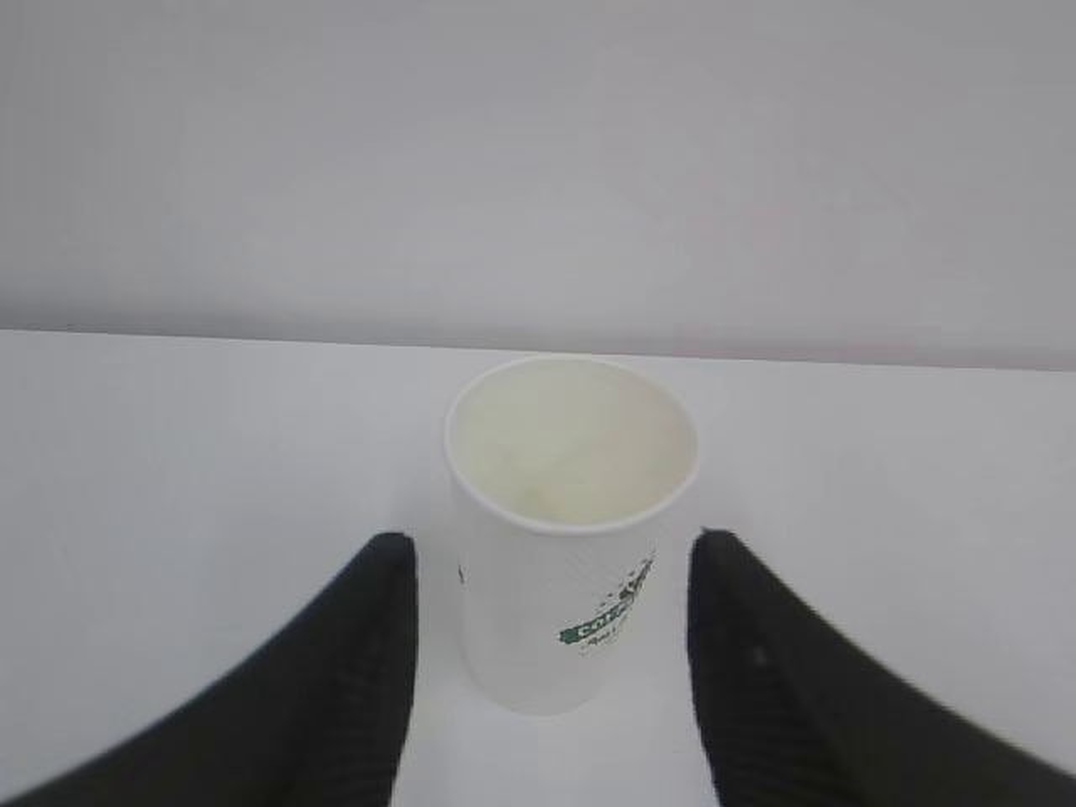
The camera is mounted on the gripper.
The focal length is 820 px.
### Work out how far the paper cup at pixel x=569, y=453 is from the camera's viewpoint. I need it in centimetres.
About 32.1 centimetres

